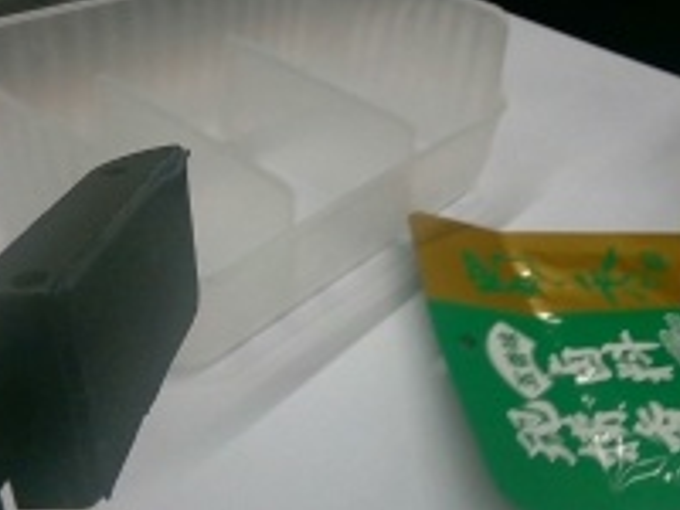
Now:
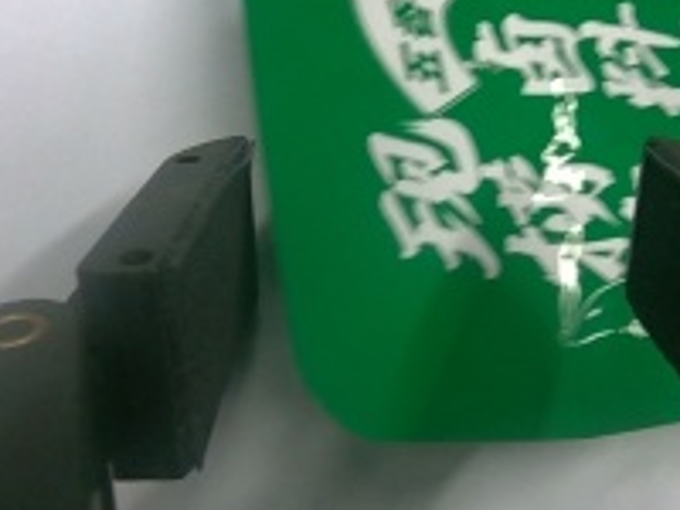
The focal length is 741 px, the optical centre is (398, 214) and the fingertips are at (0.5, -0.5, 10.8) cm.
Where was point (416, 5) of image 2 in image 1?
[518, 353]
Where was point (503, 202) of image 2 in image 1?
[574, 433]
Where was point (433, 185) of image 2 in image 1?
[540, 428]
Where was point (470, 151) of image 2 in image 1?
[554, 413]
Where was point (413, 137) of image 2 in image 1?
[527, 409]
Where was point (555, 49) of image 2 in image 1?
[590, 360]
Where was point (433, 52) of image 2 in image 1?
[530, 372]
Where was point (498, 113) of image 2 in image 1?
[565, 394]
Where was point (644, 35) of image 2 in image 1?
[637, 345]
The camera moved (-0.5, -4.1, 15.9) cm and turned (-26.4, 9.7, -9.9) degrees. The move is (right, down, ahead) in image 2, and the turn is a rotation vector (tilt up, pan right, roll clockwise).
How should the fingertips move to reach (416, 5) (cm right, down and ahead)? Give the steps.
Same point in image 1: (518, 353)
Lens distortion: small, but the point shifts too little to triangulate reliably
Estimated depth ≈ 13.6 cm
Right of the camera = (x - centre x) × depth / focal length = (416 - 398) × 13.6 / 741 = 0.3 cm
Down from the camera = (y - centre y) × depth / focal length = (5 - 214) × 13.6 / 741 = -3.8 cm
From the fingertips = (right, down, depth) - fingertips = (0.3, -3.8, 13.6) - (0.5, -0.5, 10.8) = (-0.2, -3.3, 2.8) cm
Between the fingers? no
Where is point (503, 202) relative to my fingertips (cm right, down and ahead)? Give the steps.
Same point in image 1: (574, 433)
Lens distortion: small
With the camera's turn undone = (574, 433) rotated by (26.4, -9.7, 9.9) degrees = (432, 99)
Shift in y = 99 - 202 = -103 px
Pixels from centre = 99 - 214 = -115 px
Depth = (focal length × move down - pixels from centre × move ahead) / shift = (741 × (-4.1) - (-115) × 15.9) / (-103) = (-3038.1 - (-1828.5)) / (-103) = -1209.6 / (-103) = 11.7 cm
Right of the camera = (x - centre x) × depth / focal length = (503 - 398) × 11.7 / 741 = 1.7 cm
Down from the camera = (y - centre y) × depth / focal length = (202 - 214) × 11.7 / 741 = -0.2 cm
From the fingertips = (right, down, depth) - fingertips = (1.7, -0.2, 11.7) - (0.5, -0.5, 10.8) = (1.2, 0.3, 0.9) cm
Between the fingers? maybe
